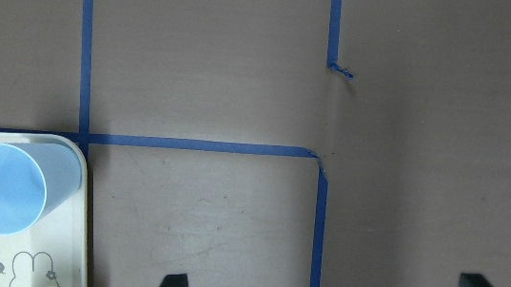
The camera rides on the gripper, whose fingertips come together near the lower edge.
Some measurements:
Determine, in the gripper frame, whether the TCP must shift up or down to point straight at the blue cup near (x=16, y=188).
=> Down.
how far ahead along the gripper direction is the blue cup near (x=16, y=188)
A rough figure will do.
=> 26 cm.
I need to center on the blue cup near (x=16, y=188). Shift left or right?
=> Left.
